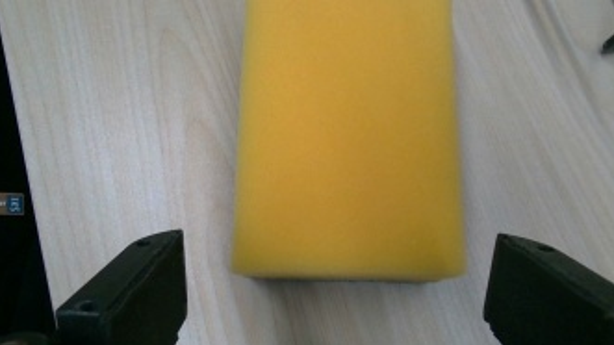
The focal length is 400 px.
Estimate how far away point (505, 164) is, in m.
0.157
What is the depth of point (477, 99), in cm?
16.2
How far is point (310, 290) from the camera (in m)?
0.150
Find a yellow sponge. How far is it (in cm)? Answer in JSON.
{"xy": [349, 216], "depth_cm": 12.0}
